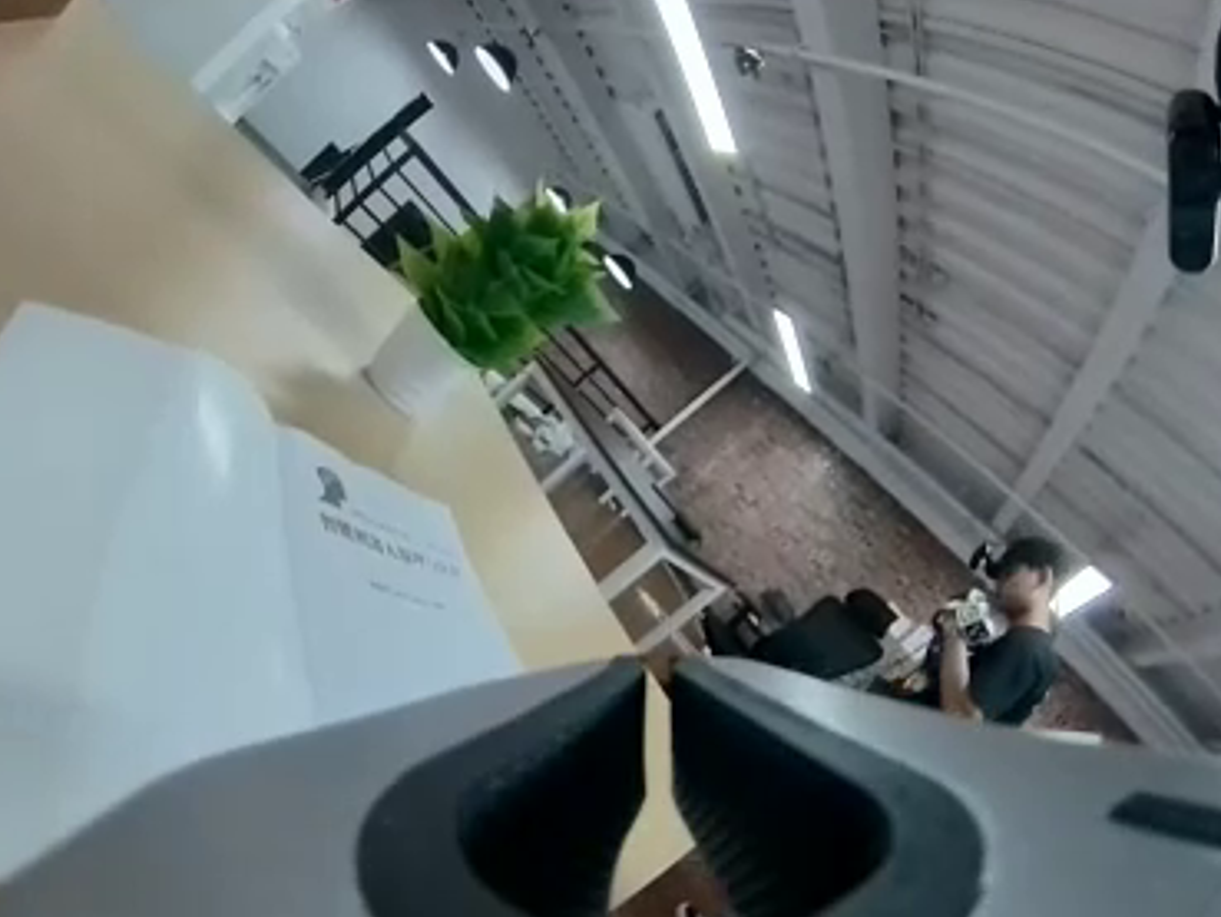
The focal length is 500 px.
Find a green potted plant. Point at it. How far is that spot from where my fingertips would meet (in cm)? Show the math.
Where the fingertips would meet: at (705, 642), depth: about 11.0 cm
Green potted plant: at (517, 276), depth: about 47.3 cm
Ahead = object depth - fingertip depth = 47.3 - 11.0 = 36.3 cm
Right of the fingertips: about -16.0 cm
Down from the fingertips: about -18.8 cm
Distance = sqrt(ahead^2 + right^2 + down^2) = sqrt(36.3^2 + (-16.0)^2 + (-18.8)^2) = 43.9 cm
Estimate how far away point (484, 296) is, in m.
0.496
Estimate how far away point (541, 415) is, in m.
4.159
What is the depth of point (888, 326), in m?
3.507
